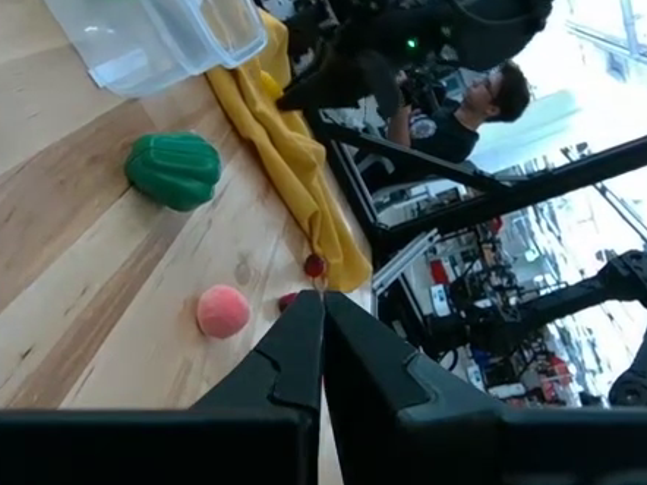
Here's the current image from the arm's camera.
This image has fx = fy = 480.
the red ball near (221,304) to the yellow cloth near (245,87) dist ... 258 millimeters
the red ball near (221,304) physical width ... 34 millimeters
camera-to-yellow cloth near (245,87) distance ... 476 millimeters
